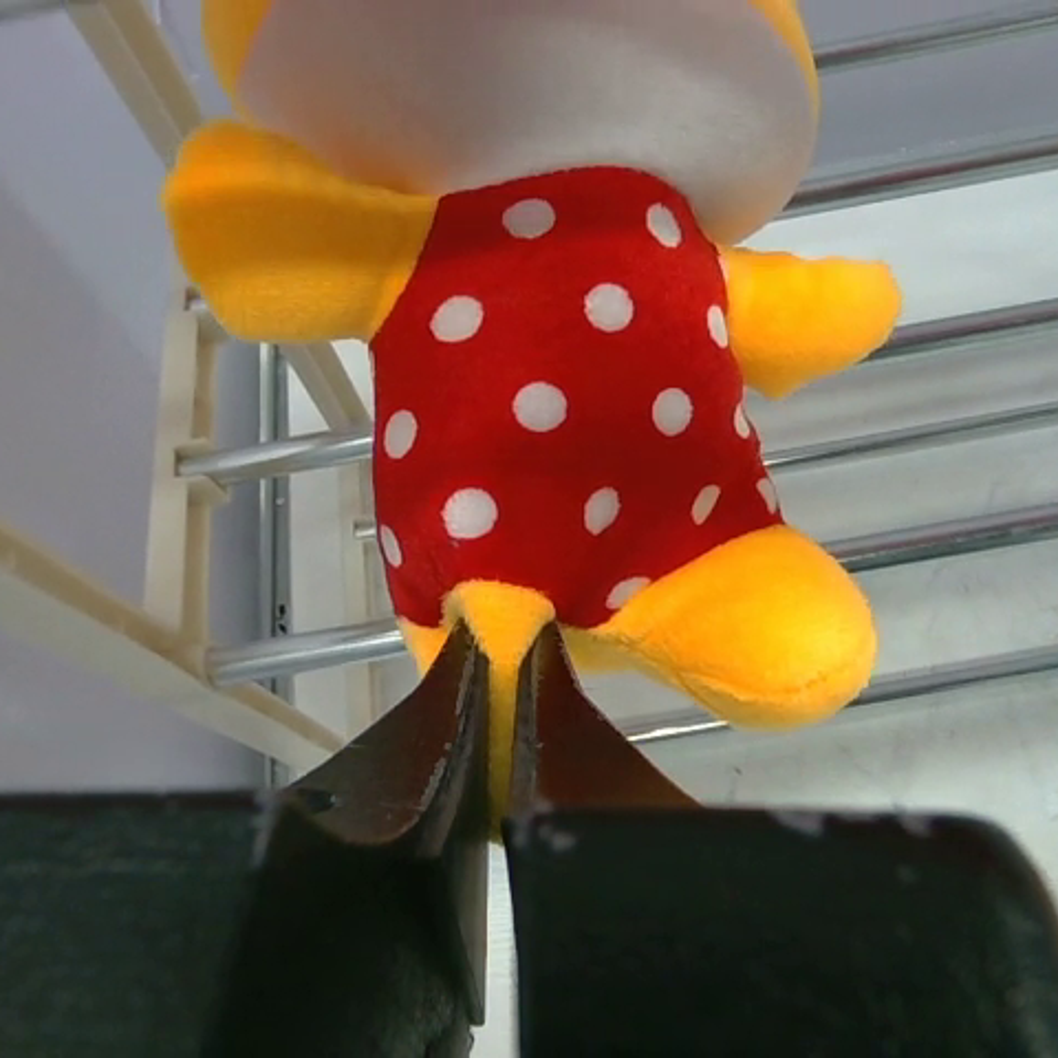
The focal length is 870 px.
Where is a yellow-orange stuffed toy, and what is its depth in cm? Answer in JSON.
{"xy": [505, 192], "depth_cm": 13.9}
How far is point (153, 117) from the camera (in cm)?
26.0
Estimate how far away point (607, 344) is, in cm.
13.4
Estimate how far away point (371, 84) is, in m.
0.126
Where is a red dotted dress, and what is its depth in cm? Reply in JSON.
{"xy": [569, 446], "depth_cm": 13.2}
